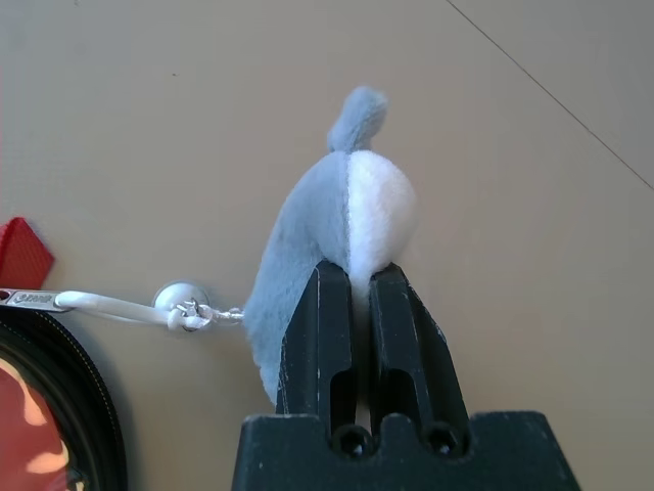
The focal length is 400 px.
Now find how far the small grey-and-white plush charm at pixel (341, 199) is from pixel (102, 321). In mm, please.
101mm.

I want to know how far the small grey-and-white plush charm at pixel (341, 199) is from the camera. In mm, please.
119mm.

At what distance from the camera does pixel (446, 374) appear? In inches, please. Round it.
3in.

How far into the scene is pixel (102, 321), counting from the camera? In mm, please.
148mm.

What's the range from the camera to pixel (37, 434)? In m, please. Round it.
0.12m.

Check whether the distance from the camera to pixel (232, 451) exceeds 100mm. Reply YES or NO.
YES.

